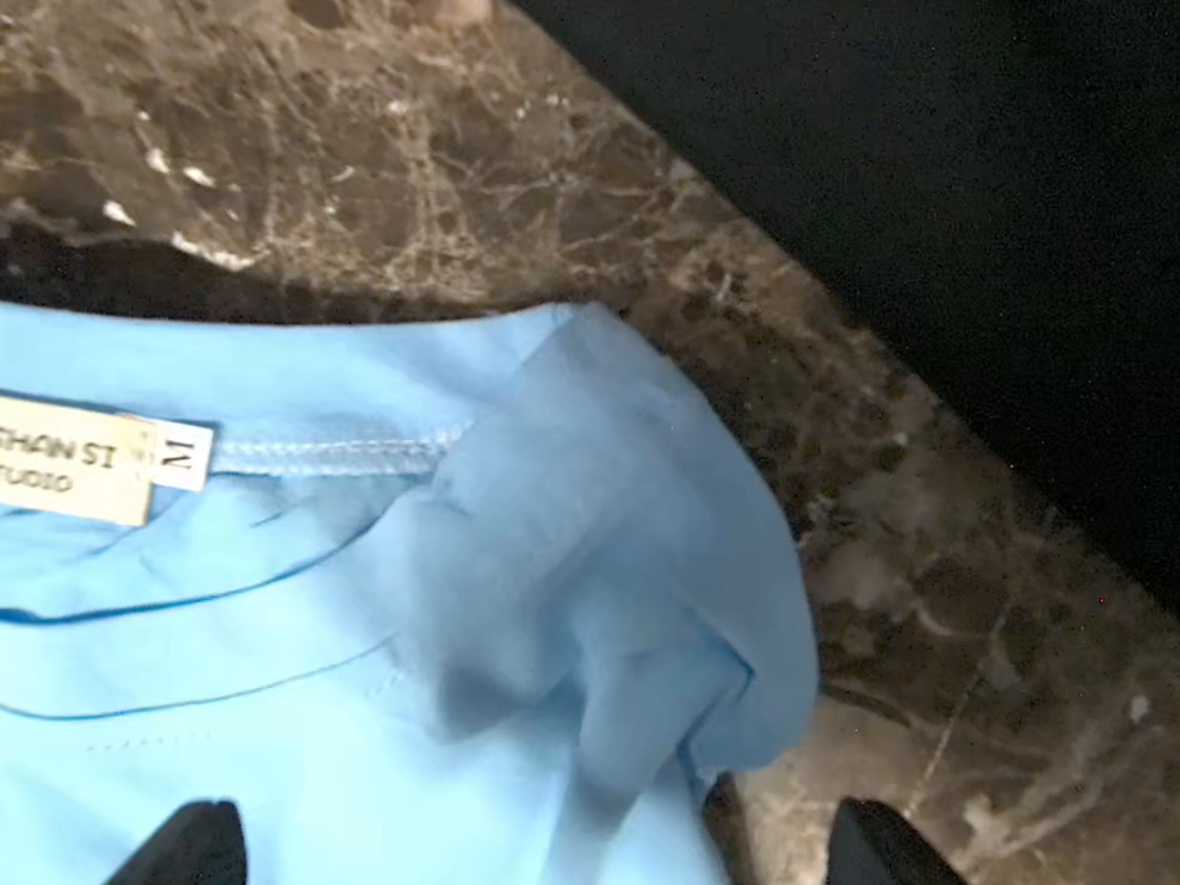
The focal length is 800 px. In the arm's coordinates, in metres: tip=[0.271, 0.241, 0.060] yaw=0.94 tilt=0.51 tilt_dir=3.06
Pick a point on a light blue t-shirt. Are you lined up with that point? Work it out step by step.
Light blue t-shirt: at (458, 630)
Spot straight below the gripper: (581, 717)
Error right in the image ≈ -0.019 m
Error up in the image ≈ 0.012 m
Image right, in the arm's axes = (cos(yaw), sin(yaw)) = (cos(0.94), sin(0.94)) = (0.590, 0.808)
Image up, in the arm's axes = (-sin(yaw), cos(yaw)) = (-0.808, 0.590)
Move = error right × image right + error up × image up = -0.019 × (0.590, 0.808) + 0.012 × (-0.808, 0.590) = (-0.021, -0.008) m
New position = tip + move = (0.271, 0.241) + (-0.021, -0.008) = (0.250, 0.233) m
Distance to move = √((-0.021)² + (-0.008)²) = 0.022 m
Lined up (within 0.02 m)? 0.022 ≥ 0.02, so no
